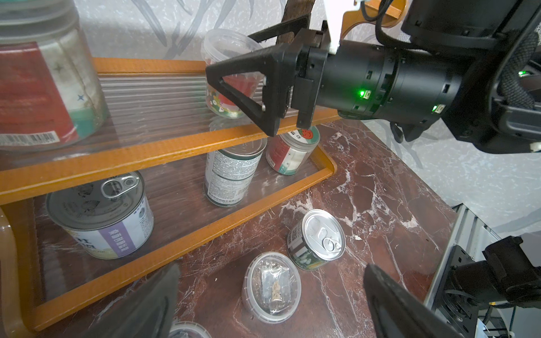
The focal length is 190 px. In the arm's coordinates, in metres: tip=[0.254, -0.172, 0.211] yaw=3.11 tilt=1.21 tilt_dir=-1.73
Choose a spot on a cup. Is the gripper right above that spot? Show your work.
Cup: pixel (224, 44)
Where the gripper would land: (216, 318)
Offset right in the image ~ -0.055 m, after correcting for the viewing angle (in raw pixels, the point is right of the landing spot)
Offset up in the image ~ 0.193 m
Image right, in the arm's axes = (cos(yaw), sin(yaw)) = (cos(3.11), sin(3.11)) = (-1.000, 0.032)
Image up, in the arm's axes = (-sin(yaw), cos(yaw)) = (-0.032, -1.000)
Move = offset right * image right + offset up * image up = -0.055 * (-1.000, 0.032) + 0.193 * (-0.032, -1.000) = (0.049, -0.195) m
New position = tip + move = (0.254, -0.172) + (0.049, -0.195) = (0.303, -0.367) m
Distance to move = sqrt(0.049**2 + (-0.195)**2) = 0.201 m
Lined up (within 0.02 m)? 0.201 >= 0.02, so no
